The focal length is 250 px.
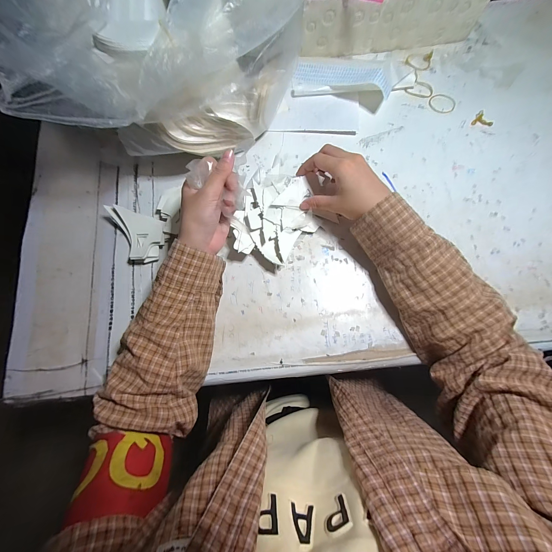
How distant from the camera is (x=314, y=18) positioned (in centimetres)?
39.0

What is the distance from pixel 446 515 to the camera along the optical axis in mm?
167

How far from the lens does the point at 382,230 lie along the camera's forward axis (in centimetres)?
29.2

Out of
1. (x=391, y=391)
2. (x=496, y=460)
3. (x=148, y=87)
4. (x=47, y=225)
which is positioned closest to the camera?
(x=496, y=460)

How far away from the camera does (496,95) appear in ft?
1.397

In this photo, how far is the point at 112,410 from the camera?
0.263 m

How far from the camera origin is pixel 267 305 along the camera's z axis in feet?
1.132

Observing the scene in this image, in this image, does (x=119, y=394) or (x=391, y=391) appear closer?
(x=119, y=394)

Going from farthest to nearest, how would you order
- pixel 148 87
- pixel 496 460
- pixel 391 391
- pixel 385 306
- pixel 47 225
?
pixel 391 391, pixel 47 225, pixel 385 306, pixel 148 87, pixel 496 460

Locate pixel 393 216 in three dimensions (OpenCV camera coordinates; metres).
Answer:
(0.132, -0.066, 0.282)

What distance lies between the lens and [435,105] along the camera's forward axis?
0.419 metres

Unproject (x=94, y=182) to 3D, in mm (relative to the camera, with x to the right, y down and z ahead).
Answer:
(-292, -150, 403)

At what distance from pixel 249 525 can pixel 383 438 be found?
0.131 meters

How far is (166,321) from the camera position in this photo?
0.268 m

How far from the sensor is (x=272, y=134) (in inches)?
16.25

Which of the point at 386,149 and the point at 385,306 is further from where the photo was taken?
the point at 386,149

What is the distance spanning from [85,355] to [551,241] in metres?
0.672

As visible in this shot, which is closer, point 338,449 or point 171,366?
point 338,449

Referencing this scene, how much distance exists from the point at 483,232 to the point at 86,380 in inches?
23.17

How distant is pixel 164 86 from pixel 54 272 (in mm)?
306

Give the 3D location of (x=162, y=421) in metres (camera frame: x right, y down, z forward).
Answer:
(-0.121, 0.154, 0.266)

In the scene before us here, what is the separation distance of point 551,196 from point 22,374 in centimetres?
79.5

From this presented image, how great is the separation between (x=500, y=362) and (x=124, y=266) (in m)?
0.471
